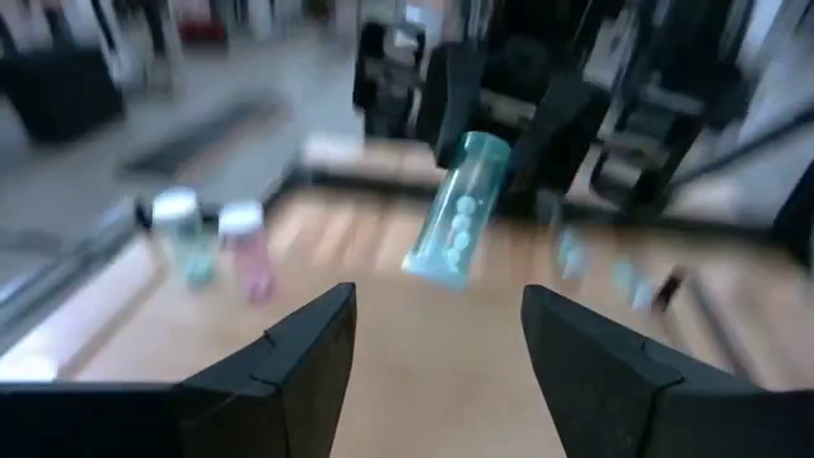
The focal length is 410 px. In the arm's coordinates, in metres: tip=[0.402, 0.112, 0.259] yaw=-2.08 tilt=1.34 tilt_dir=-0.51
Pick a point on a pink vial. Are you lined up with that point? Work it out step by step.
Pink vial: pixel (242, 230)
Where the gripper would land if it went straight down: below the image
Offset right in the image ~ -0.112 m
Offset up in the image ~ 0.127 m
Image right, in the arm's axes = (cos(yaw), sin(yaw)) = (cos(-2.08), sin(-2.08)) = (-0.487, -0.873)
Image up, in the arm's axes = (-sin(yaw), cos(yaw)) = (0.873, -0.487)
Move = offset right * image right + offset up * image up = -0.112 * (-0.487, -0.873) + 0.127 * (0.873, -0.487) = (0.165, 0.036) m
New position = tip + move = (0.402, 0.112) + (0.165, 0.036) = (0.567, 0.148) m
Distance to move = sqrt(0.165**2 + 0.036**2) = 0.169 m
Lined up (within 0.02 m)? 0.169 >= 0.02, so no
